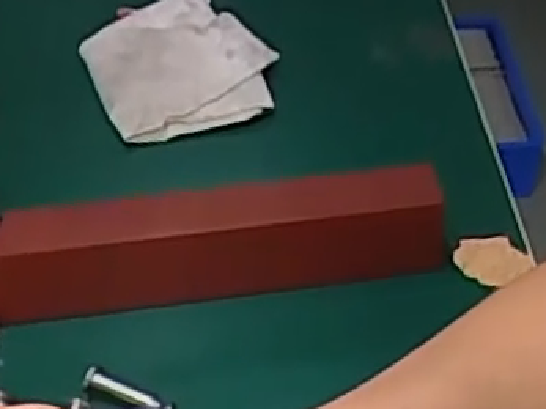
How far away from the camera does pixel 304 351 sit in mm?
387

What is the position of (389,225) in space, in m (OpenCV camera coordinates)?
(0.046, 0.008, 0.391)

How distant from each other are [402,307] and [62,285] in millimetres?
134

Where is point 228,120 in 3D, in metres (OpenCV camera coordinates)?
(-0.022, -0.041, 0.494)

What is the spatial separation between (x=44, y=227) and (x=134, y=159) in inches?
4.18

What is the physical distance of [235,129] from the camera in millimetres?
490

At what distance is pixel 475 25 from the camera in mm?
1653

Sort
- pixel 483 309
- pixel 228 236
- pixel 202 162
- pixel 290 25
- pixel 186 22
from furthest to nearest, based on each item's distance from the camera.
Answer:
pixel 290 25
pixel 186 22
pixel 202 162
pixel 228 236
pixel 483 309

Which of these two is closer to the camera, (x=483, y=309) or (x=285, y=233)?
(x=483, y=309)

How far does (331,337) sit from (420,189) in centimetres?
6.8

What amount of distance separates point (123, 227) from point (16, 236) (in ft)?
0.139

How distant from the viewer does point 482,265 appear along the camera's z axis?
410 mm

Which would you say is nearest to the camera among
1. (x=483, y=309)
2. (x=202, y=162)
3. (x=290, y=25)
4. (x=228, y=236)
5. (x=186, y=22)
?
(x=483, y=309)

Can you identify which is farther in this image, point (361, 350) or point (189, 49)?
point (189, 49)

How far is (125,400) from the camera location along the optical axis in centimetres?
36.5

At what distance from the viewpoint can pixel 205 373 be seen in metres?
0.376

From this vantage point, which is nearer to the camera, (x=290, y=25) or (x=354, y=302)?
(x=354, y=302)

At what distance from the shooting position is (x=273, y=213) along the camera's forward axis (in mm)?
382

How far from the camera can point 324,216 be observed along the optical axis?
1.260 ft

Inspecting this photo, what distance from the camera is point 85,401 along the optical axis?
36.7cm

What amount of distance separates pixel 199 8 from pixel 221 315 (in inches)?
8.32

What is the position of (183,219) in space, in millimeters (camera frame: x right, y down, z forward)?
(-34, 6, 381)
